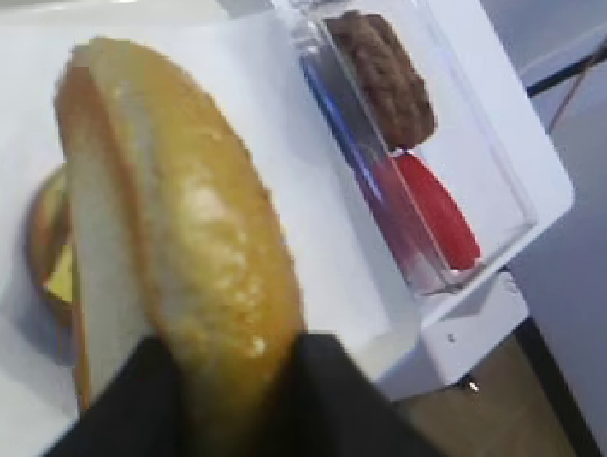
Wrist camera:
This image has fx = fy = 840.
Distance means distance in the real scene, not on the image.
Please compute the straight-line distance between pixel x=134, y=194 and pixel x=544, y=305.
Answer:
206.6 cm
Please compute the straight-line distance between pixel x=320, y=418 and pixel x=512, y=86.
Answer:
69.9 cm
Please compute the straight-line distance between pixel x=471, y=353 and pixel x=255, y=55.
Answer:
115.0 cm
